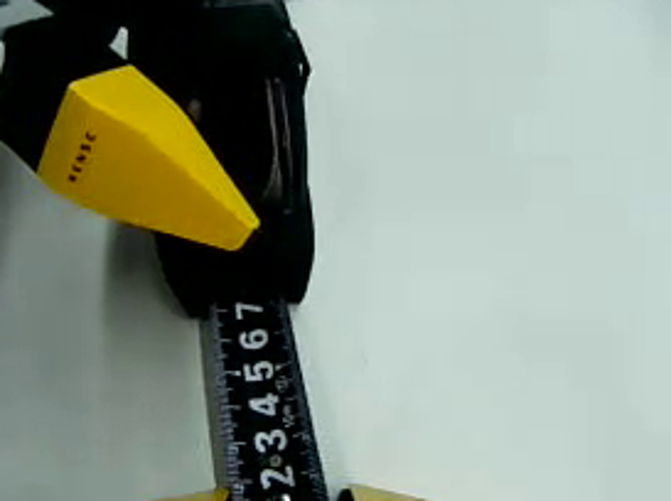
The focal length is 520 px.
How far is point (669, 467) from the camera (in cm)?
11.4
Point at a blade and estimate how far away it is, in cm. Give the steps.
Location: (259, 384)
Edge pixels: (217, 444), (311, 424)
Span in the image = sqrt((311 - 217)^2 + (444 - 424)^2) = 96 px
Actual span ≈ 2.3 cm
Depth = focal length * actual span / span in the image = 520 * 2.3 / 96 = 12.5 cm
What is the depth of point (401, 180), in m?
0.192
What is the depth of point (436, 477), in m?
0.124
